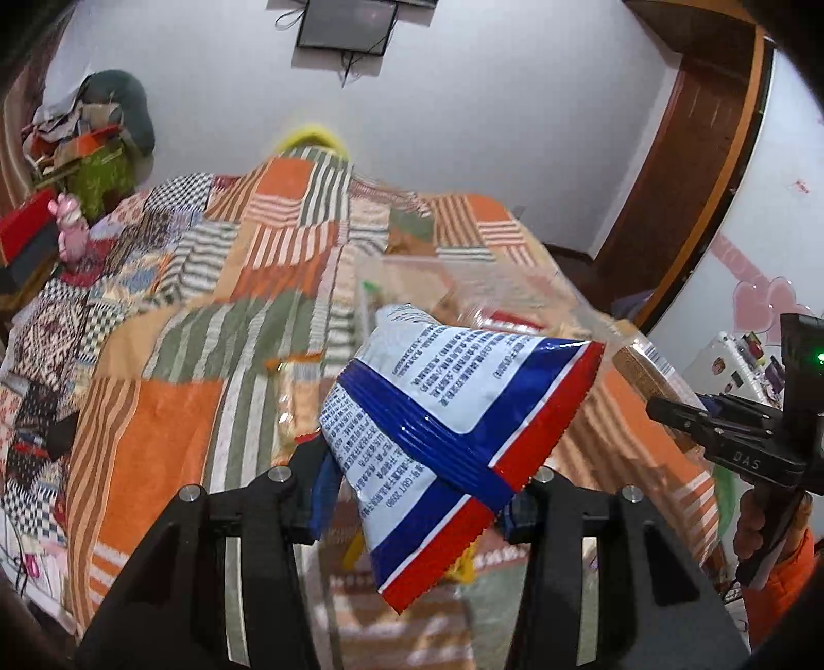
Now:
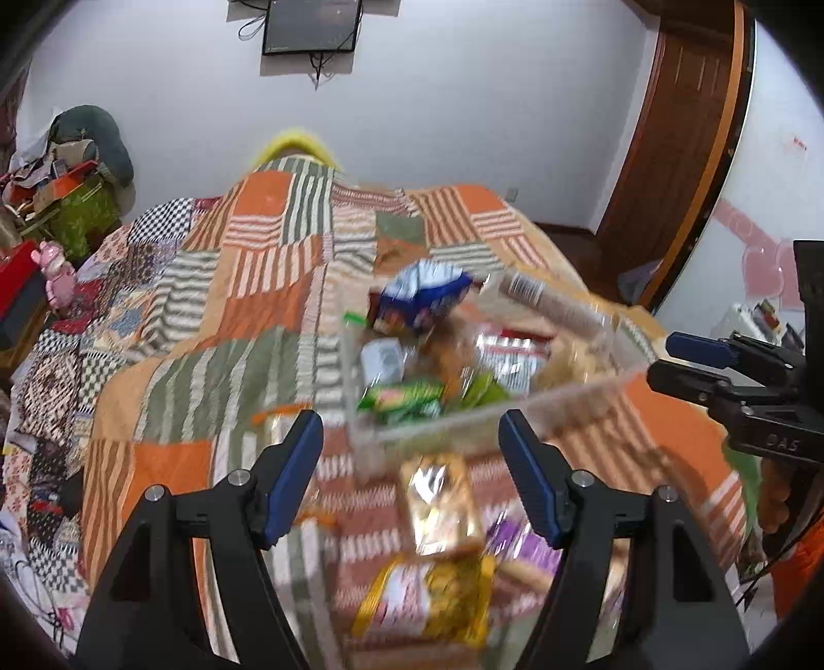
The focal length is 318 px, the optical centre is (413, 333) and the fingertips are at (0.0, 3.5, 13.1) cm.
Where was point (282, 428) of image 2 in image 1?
[295, 373]
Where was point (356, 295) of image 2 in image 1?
[368, 273]
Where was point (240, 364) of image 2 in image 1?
[259, 316]
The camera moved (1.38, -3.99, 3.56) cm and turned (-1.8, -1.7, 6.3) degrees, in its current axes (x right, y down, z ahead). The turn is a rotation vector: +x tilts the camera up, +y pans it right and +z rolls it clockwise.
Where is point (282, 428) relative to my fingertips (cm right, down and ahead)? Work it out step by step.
Same point in image 1: (295, 373)
Lens distortion: too large to triangulate
Depth by eye ≈ 23.2 cm
Right of the camera ≈ -10.5 cm
Down from the camera ≈ 7.6 cm
Offset = (right, down, depth) − fingertips = (-10.5, 7.6, 23.2) − (0.0, 3.5, 13.1) = (-10.5, 4.1, 10.1) cm
Between the fingers? no
